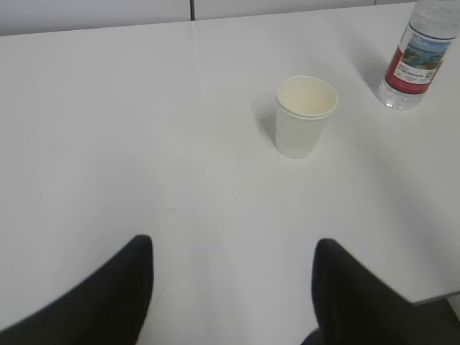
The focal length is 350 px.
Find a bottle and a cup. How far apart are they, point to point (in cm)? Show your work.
Bottle: pixel (417, 61), depth ≈ 45.2 cm
Cup: pixel (305, 115), depth ≈ 38.7 cm
Difference across the image ≈ 17.2 cm
Depth difference = 45.2 − 38.7 = 6.5 cm
Straight-line distance = √(difference across the image² + depth difference²) = √(17.2² + 6.5²) = 18.4 cm
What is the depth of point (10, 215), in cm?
39.8
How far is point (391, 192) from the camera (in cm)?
42.7
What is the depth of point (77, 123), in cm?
49.7
